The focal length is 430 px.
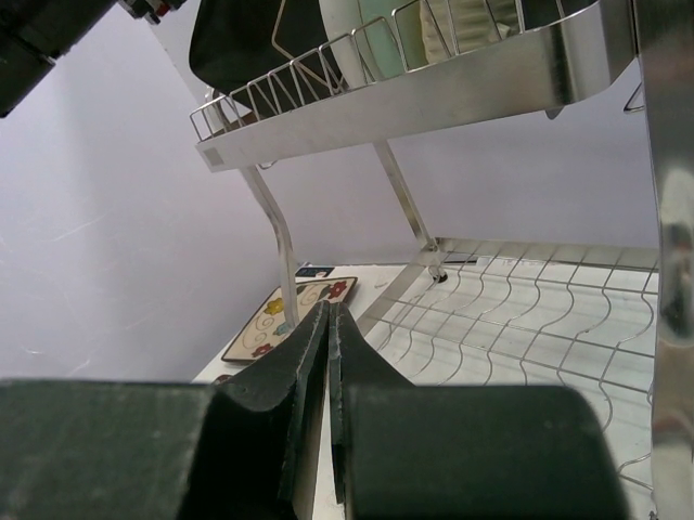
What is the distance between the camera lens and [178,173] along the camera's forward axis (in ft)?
2.666

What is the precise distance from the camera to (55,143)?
26.34 inches

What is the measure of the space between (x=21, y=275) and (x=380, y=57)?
665mm

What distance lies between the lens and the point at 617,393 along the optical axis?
0.412 m

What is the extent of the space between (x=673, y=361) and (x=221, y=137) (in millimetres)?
344

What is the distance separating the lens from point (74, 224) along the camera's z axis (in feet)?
2.258

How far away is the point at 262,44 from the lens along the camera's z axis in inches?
13.22

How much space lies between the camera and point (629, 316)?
1.561 ft

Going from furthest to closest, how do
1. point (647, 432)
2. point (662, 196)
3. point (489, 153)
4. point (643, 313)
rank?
point (489, 153) → point (643, 313) → point (647, 432) → point (662, 196)

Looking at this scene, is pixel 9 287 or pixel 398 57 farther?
pixel 9 287

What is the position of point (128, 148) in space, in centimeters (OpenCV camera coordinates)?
(-38.8, -20.8, 74.7)

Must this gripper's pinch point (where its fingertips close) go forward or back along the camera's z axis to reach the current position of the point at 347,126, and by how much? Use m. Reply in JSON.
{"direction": "forward", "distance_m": 0.103}

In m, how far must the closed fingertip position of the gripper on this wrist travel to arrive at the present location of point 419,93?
0.122

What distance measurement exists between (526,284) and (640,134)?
22.6 cm

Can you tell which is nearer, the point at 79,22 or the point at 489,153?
the point at 79,22

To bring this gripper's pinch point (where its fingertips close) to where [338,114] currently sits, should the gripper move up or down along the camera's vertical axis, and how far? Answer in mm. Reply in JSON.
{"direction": "up", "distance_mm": 107}

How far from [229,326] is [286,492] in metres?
0.863

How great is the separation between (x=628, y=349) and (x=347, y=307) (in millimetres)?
426

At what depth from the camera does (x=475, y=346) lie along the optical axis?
0.545 m

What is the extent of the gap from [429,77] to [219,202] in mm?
745

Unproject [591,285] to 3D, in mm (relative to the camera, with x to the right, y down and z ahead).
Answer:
(308, 24, 532)

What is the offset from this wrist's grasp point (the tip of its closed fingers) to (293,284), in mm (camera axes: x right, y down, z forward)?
(-56, 4, 341)

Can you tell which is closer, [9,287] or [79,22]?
[79,22]

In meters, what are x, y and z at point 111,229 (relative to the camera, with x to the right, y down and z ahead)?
(-0.409, -0.064, 0.729)

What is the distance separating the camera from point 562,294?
0.548 meters

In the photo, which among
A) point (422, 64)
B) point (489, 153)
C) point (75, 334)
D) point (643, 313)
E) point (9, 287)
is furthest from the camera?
point (75, 334)

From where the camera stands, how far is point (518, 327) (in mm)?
531
